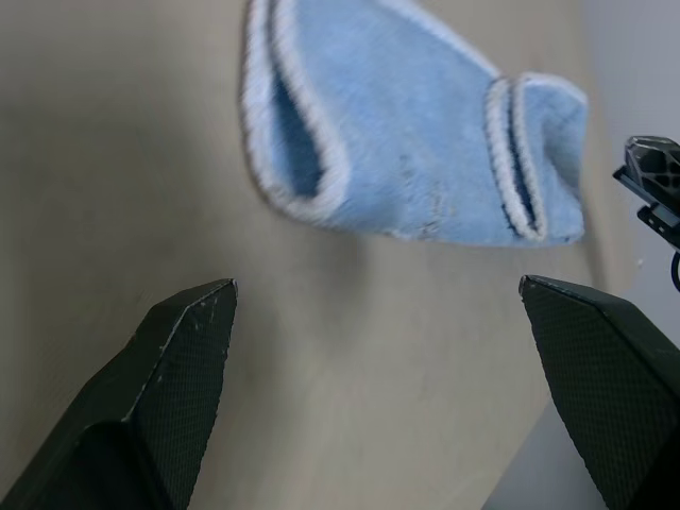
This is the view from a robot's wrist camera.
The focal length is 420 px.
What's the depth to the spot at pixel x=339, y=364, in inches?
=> Roughly 5.5 inches from the viewpoint.
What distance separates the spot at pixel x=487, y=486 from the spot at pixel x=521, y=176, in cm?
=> The distance is about 16.8 centimeters.
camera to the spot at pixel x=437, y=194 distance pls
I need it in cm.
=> Somewhere near 17.5 centimeters.
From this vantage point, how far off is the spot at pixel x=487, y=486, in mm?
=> 204 millimeters.
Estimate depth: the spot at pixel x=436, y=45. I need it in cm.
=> The camera is 20.8 centimeters from the spot at pixel x=436, y=45.
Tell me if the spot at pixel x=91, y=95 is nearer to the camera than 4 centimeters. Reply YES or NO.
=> NO
